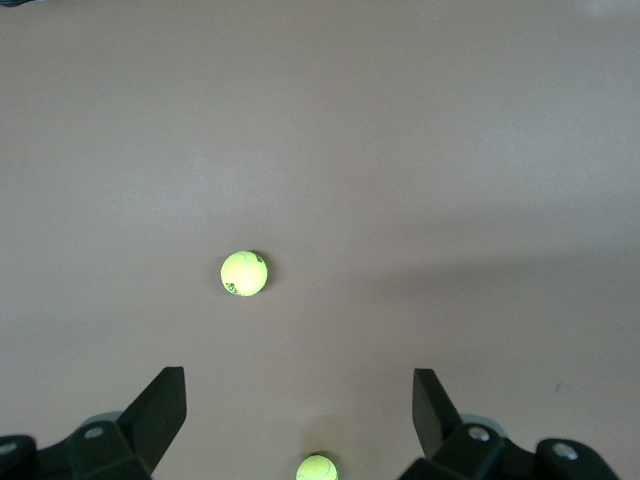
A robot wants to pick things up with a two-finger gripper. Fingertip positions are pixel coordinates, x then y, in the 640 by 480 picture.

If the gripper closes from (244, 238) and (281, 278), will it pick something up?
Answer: No

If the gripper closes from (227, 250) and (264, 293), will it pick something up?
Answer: Yes

